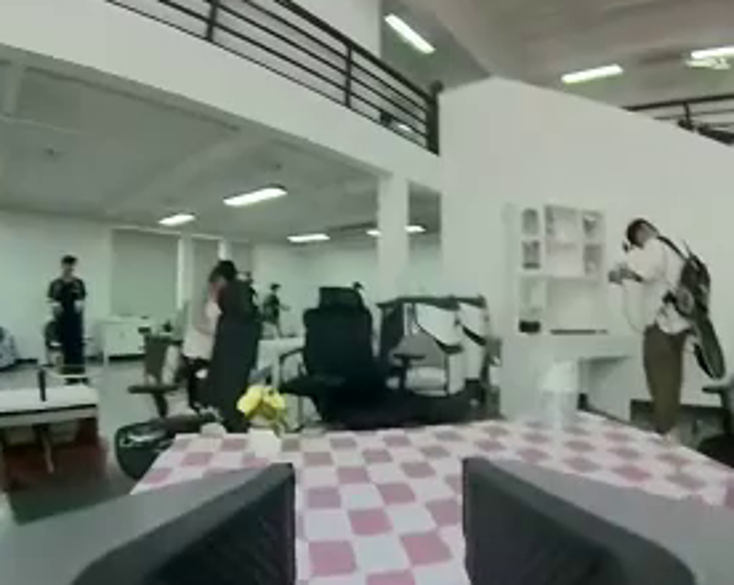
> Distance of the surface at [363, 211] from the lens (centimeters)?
559.9 cm
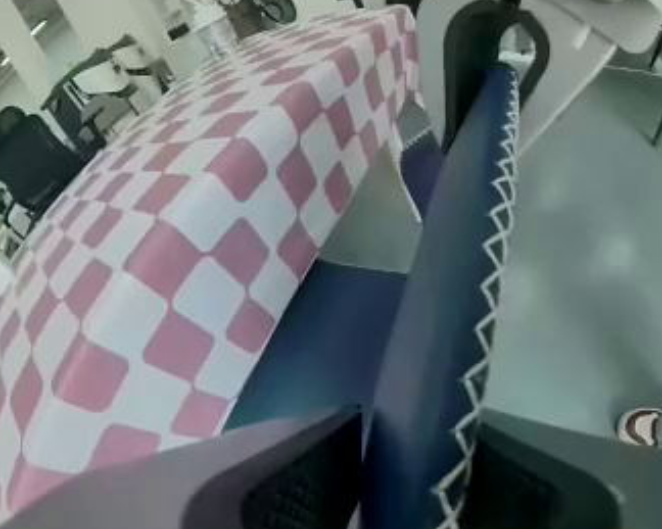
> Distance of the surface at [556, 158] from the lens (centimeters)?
108.5 cm
